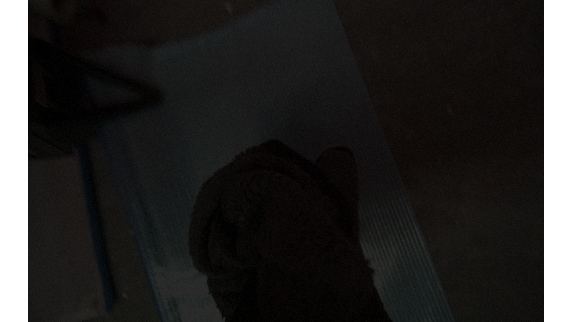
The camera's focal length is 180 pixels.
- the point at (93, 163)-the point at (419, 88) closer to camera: The point at (419, 88)
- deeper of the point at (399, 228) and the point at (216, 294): The point at (399, 228)
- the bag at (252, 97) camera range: 18.2 cm
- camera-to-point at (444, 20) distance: 16.7 cm
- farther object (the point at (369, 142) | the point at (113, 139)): The point at (113, 139)
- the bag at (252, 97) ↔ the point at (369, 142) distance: 12.1 cm
